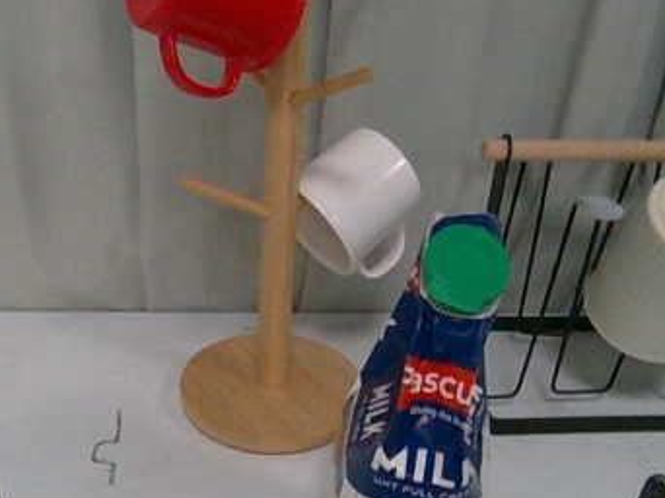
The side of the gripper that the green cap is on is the right.
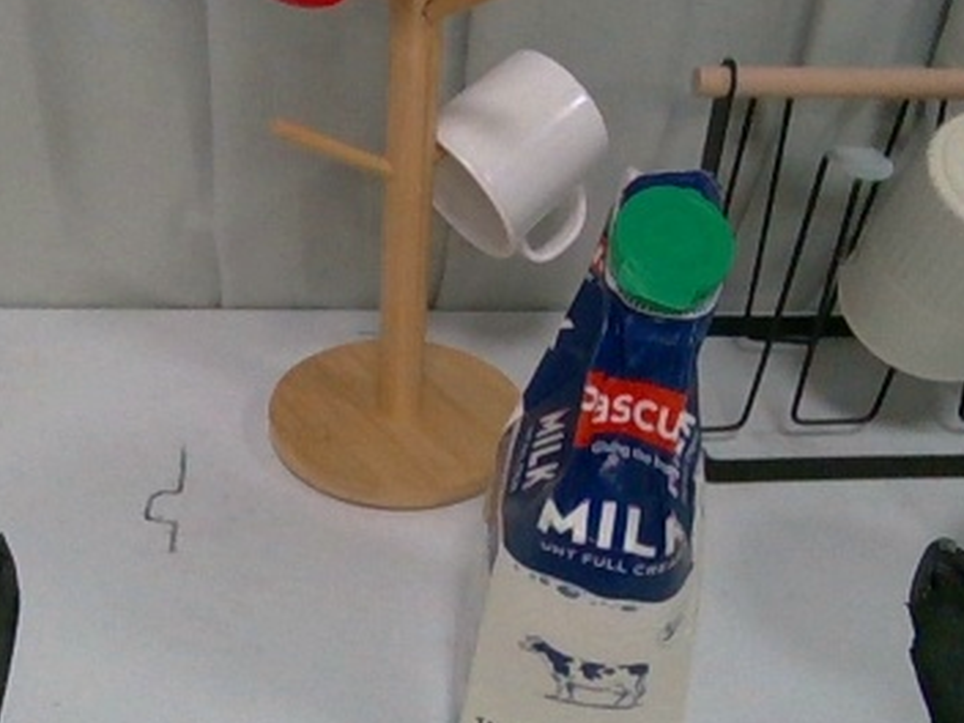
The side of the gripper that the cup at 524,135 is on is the right.
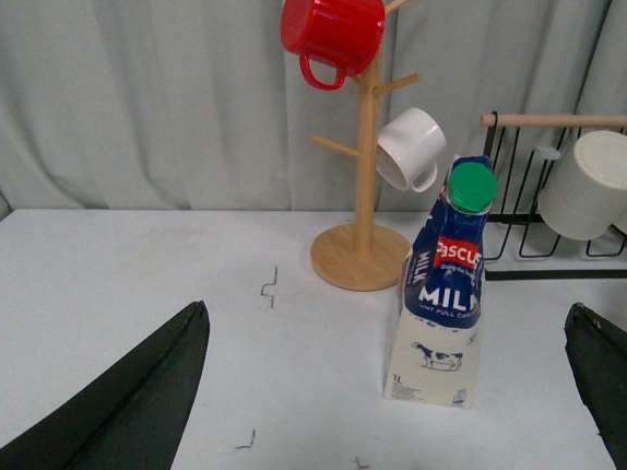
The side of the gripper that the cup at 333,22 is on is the left.
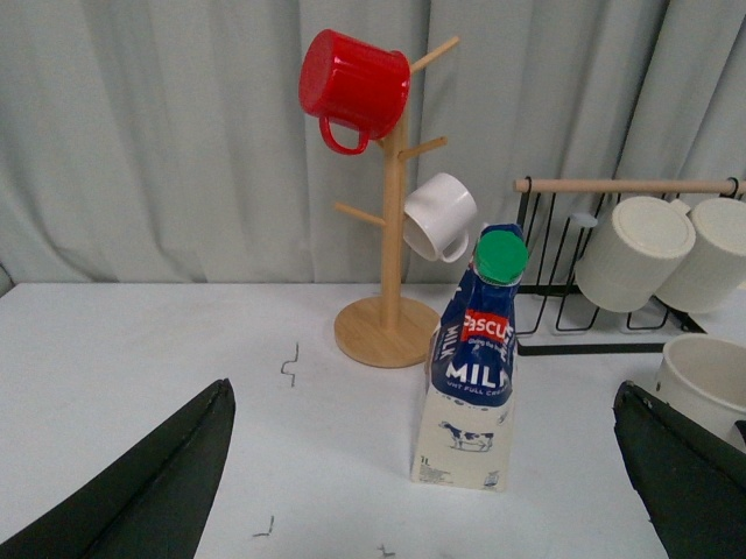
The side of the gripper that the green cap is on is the right.
